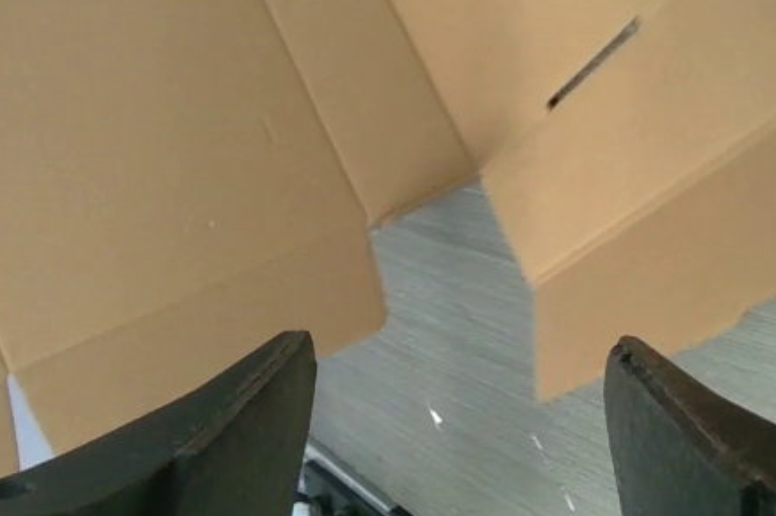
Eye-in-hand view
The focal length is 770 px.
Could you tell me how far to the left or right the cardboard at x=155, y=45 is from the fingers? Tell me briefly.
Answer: I'd say 6.0in to the left.
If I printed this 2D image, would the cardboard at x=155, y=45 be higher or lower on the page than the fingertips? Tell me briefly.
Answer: In the 2D image, the cardboard at x=155, y=45 appears higher than the fingertips.
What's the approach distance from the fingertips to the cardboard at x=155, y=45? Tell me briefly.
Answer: 9.5in ahead.
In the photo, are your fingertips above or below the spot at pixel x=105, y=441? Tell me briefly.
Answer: In the photo, the fingertips are above the spot at pixel x=105, y=441.
